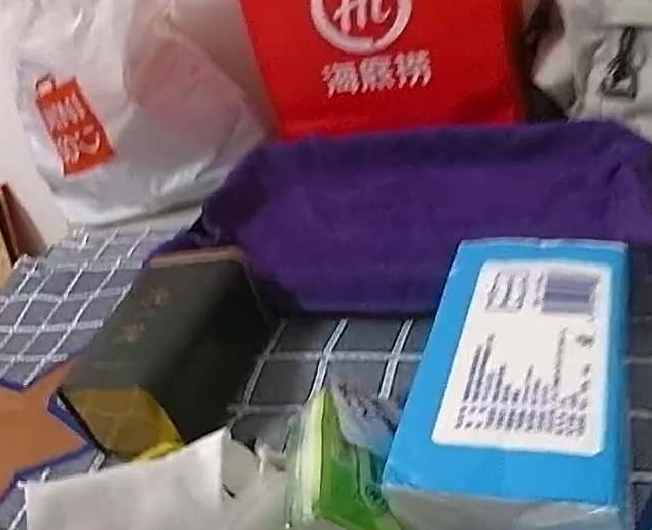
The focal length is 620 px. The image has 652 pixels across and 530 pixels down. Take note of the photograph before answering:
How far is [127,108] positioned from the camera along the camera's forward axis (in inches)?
20.81

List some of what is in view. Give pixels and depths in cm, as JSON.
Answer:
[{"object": "loose tissues", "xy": [151, 521], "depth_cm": 22.7}]

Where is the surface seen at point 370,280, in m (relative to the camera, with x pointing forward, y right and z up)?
(0.369, 0.027, -0.009)

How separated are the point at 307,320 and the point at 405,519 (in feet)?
0.637

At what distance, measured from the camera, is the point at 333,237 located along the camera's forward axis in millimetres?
477

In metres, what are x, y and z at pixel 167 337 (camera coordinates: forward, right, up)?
(0.326, -0.086, -0.036)

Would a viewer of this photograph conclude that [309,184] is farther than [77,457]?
Yes

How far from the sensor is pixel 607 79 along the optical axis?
1.501 feet

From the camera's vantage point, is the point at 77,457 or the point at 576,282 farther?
the point at 77,457

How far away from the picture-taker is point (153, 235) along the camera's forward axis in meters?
0.584

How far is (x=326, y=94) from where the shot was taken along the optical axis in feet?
1.833

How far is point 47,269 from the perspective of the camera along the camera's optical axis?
1.967 ft

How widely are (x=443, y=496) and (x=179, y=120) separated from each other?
451mm

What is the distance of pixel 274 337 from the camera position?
401 millimetres

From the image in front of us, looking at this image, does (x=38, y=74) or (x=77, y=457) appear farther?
(x=38, y=74)

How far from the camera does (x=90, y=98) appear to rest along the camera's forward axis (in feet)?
1.727

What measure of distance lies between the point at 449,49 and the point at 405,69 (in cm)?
4.2

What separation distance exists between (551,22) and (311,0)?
214 millimetres
